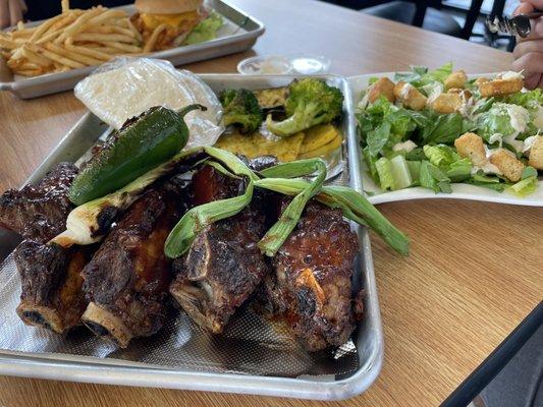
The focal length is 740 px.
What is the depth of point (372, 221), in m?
0.502
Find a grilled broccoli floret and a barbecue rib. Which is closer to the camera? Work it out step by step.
Grilled broccoli floret: pixel (308, 107), depth ≈ 67.1 cm
Barbecue rib: pixel (221, 255), depth ≈ 43.8 cm
Compare the depths: 43.8 < 67.1
Answer: barbecue rib
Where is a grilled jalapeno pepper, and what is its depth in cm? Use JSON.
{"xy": [132, 153], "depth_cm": 48.6}
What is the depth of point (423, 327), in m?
0.478
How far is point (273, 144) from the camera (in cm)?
67.4
